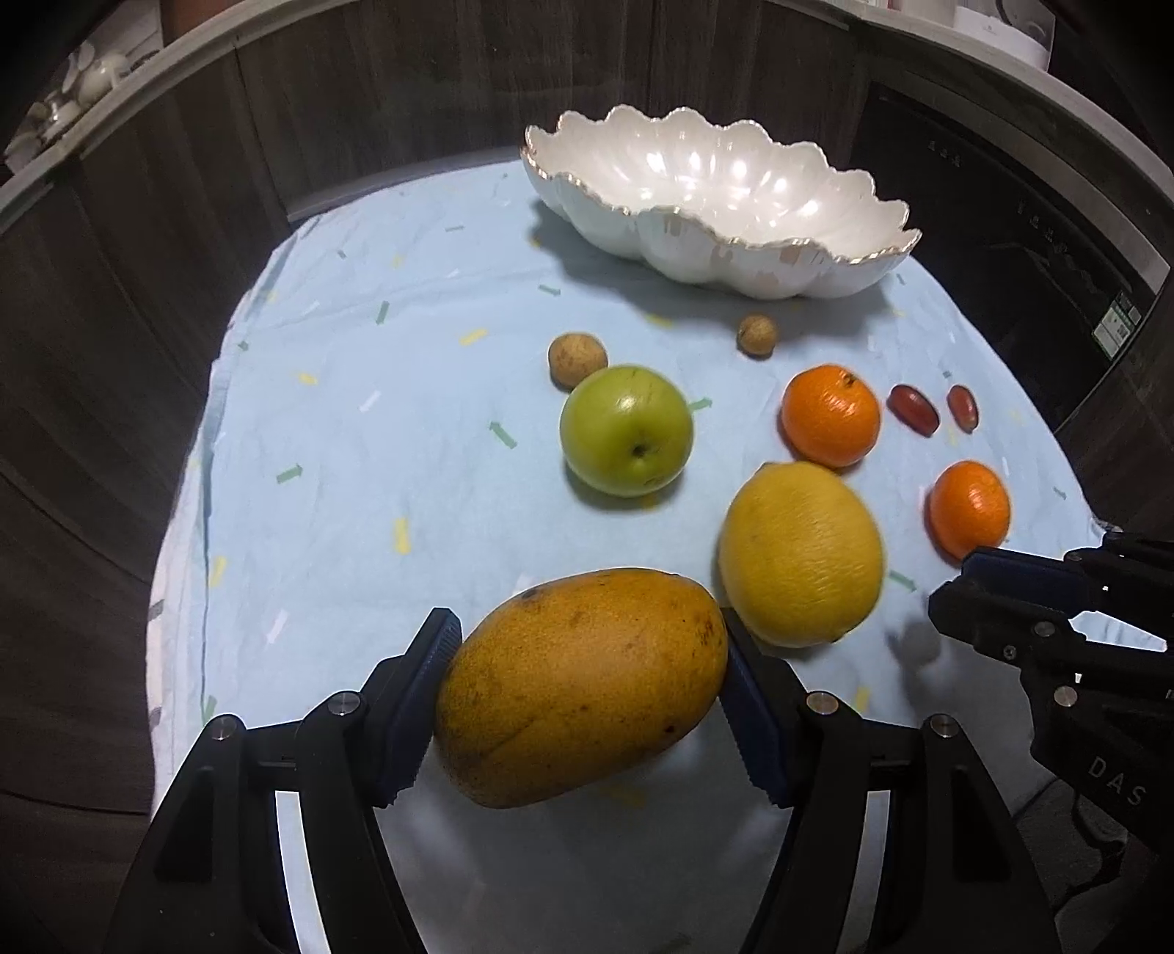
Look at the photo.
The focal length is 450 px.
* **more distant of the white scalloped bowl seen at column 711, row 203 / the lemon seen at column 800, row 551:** The white scalloped bowl.
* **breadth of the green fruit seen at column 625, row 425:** 1.8 inches.
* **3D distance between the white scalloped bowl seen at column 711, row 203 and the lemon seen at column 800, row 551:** 13.1 inches.
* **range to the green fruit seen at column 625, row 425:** 5.7 inches.
